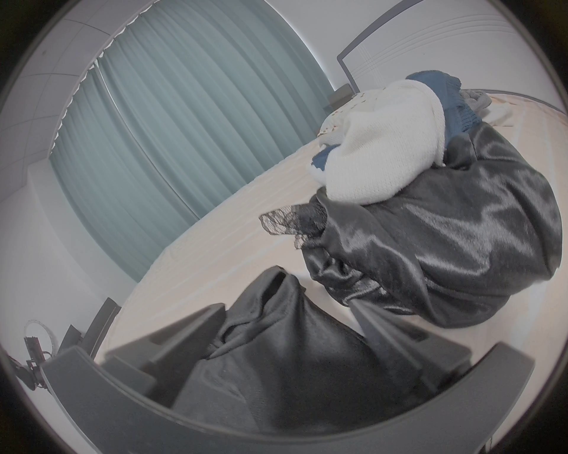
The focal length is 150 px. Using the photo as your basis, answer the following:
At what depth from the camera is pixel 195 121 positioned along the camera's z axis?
100.8 cm

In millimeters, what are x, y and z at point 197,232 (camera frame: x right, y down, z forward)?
(-431, 28, 706)

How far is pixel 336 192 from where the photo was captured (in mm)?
118

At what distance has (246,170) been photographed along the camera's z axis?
1.271 meters

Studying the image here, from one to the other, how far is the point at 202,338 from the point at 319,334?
2.72 inches

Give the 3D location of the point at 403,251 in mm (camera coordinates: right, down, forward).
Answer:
(65, 13, 70)

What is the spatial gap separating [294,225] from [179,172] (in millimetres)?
1501

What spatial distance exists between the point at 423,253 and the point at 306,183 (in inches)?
11.86

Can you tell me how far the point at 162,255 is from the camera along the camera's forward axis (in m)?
0.965

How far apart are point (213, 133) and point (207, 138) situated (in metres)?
0.064

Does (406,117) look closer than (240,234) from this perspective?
Yes

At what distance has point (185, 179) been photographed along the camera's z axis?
1218 millimetres

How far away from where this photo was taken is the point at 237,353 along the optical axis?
0.088 metres

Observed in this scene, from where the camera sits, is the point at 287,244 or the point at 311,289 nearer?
the point at 311,289

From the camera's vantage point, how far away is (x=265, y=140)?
1185mm

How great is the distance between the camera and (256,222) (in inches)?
13.19

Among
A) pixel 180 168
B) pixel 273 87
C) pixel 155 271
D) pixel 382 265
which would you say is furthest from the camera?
pixel 180 168

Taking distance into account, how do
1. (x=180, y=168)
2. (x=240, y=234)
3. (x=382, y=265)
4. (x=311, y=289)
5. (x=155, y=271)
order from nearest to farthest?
1. (x=382, y=265)
2. (x=311, y=289)
3. (x=240, y=234)
4. (x=155, y=271)
5. (x=180, y=168)

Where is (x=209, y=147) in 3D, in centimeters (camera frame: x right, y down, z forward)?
(-62.7, -67.0, 113.3)

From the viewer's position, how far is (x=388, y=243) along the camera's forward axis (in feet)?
0.245

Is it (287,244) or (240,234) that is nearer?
(287,244)

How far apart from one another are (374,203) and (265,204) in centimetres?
31.6

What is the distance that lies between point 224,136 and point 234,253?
1226 mm
